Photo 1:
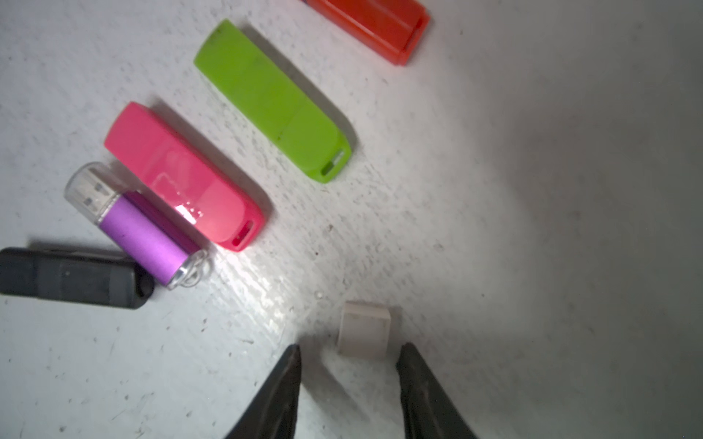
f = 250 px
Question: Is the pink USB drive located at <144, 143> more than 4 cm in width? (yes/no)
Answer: no

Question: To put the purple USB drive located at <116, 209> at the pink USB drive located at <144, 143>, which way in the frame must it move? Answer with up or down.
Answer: up

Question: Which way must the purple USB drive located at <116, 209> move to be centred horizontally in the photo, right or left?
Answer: right

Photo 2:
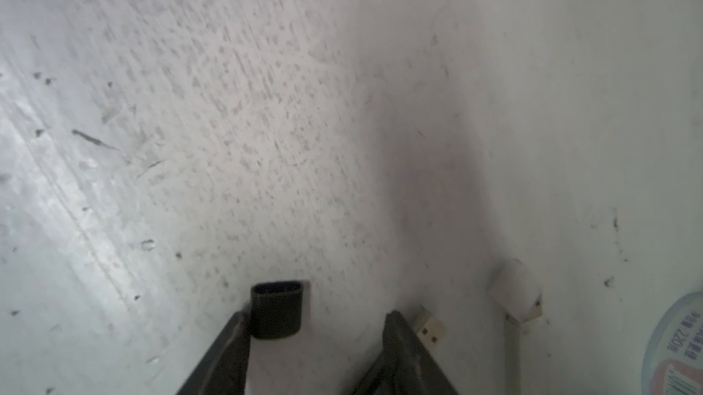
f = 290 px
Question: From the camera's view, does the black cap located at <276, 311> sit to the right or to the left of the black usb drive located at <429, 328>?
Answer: left

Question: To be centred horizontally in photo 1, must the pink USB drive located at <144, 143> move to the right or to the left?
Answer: right

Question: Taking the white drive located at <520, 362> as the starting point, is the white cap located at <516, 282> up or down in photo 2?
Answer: up

